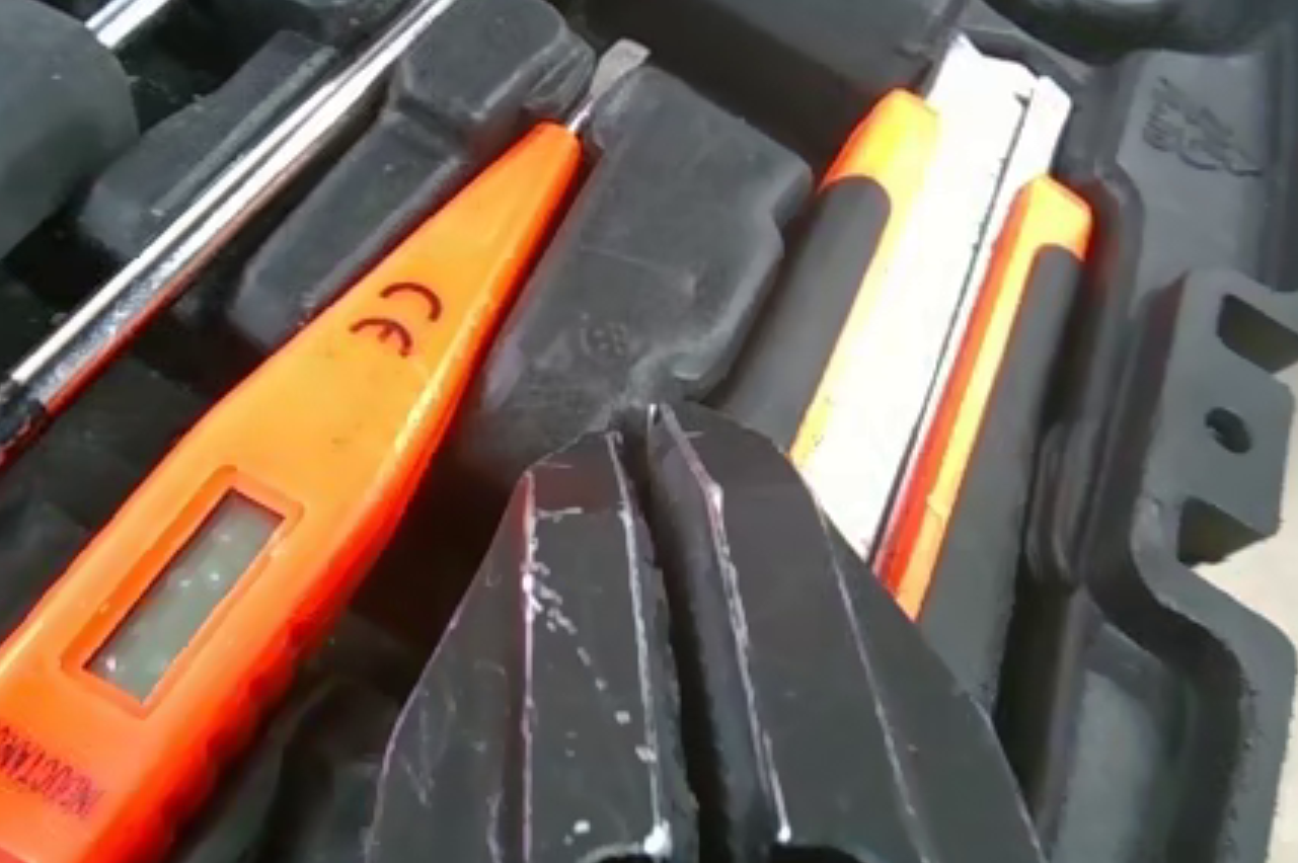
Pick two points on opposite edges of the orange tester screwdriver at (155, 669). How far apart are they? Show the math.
Real size ≈ 1.7 cm
Edges: (57, 585), (242, 743)
Apparent size = sqrt((242 - 57)^2 + (743 - 585)^2) = 243 px
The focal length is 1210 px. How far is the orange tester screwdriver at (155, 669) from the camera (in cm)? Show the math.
Depth = focal length * real size / apparent size = 1210 * 1.7 / 243 = 8.5 cm
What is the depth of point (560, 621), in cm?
6.7
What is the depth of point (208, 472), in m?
0.090
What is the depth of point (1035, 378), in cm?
11.8
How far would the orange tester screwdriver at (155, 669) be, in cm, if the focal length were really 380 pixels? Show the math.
Depth = focal length * real size / apparent size = 380 * 1.7 / 243 = 2.7 cm
